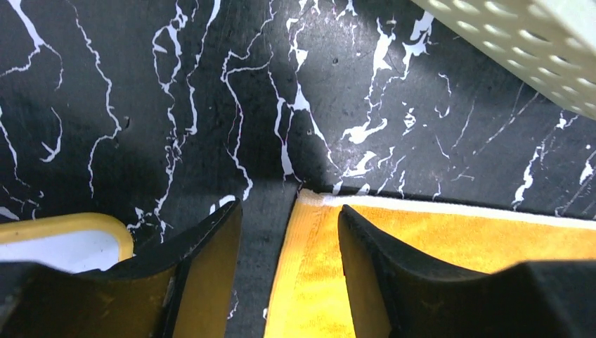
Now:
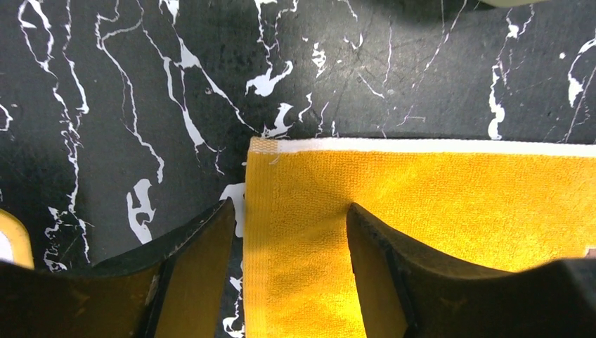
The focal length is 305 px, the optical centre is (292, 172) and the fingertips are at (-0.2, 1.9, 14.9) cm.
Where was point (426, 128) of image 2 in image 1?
[471, 185]
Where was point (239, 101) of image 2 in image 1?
[333, 144]
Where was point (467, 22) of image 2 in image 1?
[531, 111]
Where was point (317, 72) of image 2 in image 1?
[404, 131]
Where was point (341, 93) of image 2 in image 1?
[418, 150]
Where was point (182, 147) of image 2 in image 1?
[272, 174]
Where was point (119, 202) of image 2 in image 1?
[202, 211]
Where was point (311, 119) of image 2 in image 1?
[386, 167]
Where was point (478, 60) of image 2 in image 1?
[529, 140]
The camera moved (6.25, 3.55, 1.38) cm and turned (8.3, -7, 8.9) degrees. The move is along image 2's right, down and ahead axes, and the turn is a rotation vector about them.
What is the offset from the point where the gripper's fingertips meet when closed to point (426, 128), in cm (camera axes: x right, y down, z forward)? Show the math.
Same point in image 1: (471, 185)
Lens distortion: small
With the camera's turn undone = (471, 185) rotated by (-8.3, 7, -8.9) degrees = (531, 199)
Shift in x = 531 - 426 = 105 px
Pixels from centre = 531 - 292 = 239 px
Depth = (focal length * move right - pixels from centre * move ahead) / shift = (305 * 6.25 - 239 * 1.38) / 105 = (1906.25 - 329.82) / 105 = 1576.43 / 105 = 15.0 cm
Right of the camera = (x - centre x) * depth / focal length = (426 - 292) * 15.0 / 305 = 6.6 cm
Down from the camera = (y - centre y) * depth / focal length = (128 - 172) * 15.0 / 305 = -2.2 cm
From the fingertips = (right, down, depth) - fingertips = (6.6, -2.2, 15.0) - (-0.2, 1.9, 14.9) = (6.8, -4.1, 0.1) cm
Is that point where the fingertips would close? no
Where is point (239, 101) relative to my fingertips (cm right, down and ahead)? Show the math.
Same point in image 1: (333, 144)
Lens distortion: small
With the camera's turn undone = (333, 144) rotated by (-8.3, 7, -8.9) degrees = (370, 179)
Shift in x = 370 - 239 = 131 px
Pixels from centre = 370 - 292 = 78 px
Depth = (focal length * move right - pixels from centre * move ahead) / shift = (305 * 6.25 - 78 * 1.38) / 131 = (1906.25 - 107.64) / 131 = 1798.61 / 131 = 13.7 cm
Right of the camera = (x - centre x) * depth / focal length = (239 - 292) * 13.7 / 305 = -2.4 cm
Down from the camera = (y - centre y) * depth / focal length = (101 - 172) * 13.7 / 305 = -3.2 cm
From the fingertips = (right, down, depth) - fingertips = (-2.4, -3.2, 13.7) - (-0.2, 1.9, 14.9) = (-2.2, -5.1, -1.2) cm
Is that point where the fingertips would close? no
